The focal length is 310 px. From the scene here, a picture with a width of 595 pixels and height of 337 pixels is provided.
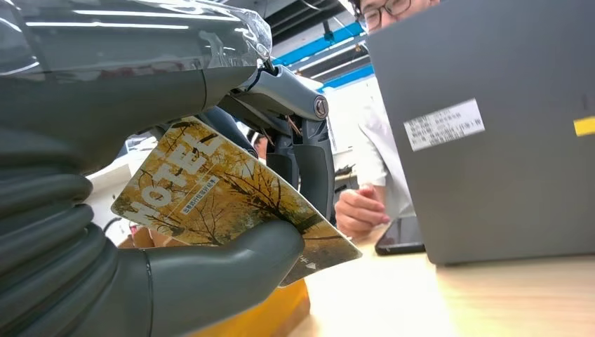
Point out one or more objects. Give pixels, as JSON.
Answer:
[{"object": "yellow room key card", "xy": [232, 203]}]

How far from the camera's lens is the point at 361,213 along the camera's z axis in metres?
0.49
